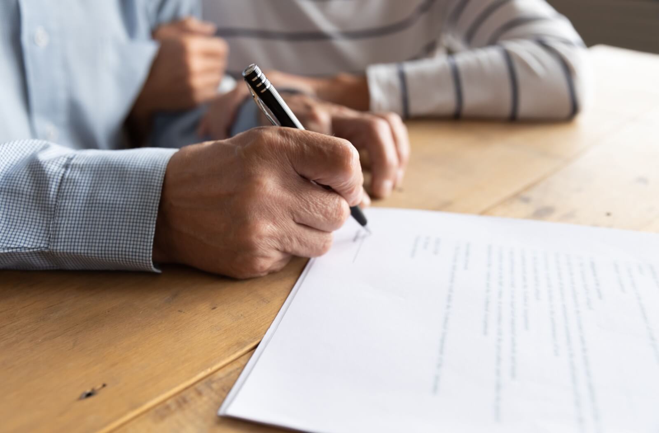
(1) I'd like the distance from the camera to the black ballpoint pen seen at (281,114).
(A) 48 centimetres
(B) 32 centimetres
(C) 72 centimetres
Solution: A
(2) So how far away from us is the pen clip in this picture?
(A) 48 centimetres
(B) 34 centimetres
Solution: A
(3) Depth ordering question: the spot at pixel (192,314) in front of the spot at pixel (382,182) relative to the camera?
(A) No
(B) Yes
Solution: B
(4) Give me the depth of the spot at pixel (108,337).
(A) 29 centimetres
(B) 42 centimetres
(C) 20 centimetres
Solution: B
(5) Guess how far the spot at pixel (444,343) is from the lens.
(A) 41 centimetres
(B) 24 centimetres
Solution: A
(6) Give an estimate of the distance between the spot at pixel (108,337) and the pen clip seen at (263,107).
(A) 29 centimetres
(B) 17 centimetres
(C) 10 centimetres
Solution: B
